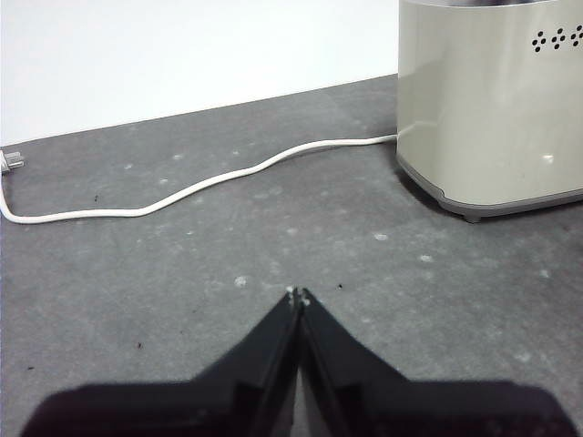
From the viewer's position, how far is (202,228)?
404mm

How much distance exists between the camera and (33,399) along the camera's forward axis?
0.259 metres

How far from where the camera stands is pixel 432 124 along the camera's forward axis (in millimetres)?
340

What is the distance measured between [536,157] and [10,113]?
730 mm

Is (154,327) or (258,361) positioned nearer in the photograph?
(258,361)

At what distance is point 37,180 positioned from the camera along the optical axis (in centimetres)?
55.0

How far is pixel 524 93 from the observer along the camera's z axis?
11.31 inches

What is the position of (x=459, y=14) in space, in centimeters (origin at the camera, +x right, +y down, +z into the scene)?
(10.7, -13.6, 27.5)

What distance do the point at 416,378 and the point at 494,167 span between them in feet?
0.574

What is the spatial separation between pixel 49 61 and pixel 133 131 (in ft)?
0.505

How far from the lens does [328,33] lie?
2.415ft

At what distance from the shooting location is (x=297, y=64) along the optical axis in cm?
74.8

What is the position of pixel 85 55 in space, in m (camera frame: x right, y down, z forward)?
(-0.330, -0.253, 0.643)

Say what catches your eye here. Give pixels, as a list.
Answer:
- white power cord [190,190]

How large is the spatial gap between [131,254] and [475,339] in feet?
0.960

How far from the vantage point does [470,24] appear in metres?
0.274

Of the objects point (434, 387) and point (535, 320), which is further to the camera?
point (535, 320)

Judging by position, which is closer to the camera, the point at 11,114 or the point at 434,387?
the point at 434,387
